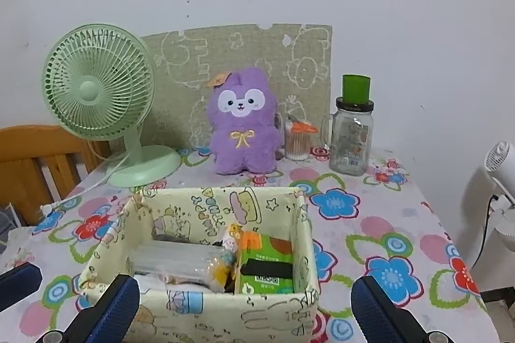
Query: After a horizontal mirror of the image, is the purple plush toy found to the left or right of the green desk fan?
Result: left
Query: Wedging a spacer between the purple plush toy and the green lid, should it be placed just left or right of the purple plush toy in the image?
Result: right
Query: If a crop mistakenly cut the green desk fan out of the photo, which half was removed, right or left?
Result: left
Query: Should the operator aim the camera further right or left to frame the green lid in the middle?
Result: right
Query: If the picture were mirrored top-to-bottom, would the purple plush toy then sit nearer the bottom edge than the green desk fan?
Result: no
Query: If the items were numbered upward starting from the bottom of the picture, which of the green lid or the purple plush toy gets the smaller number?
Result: the purple plush toy
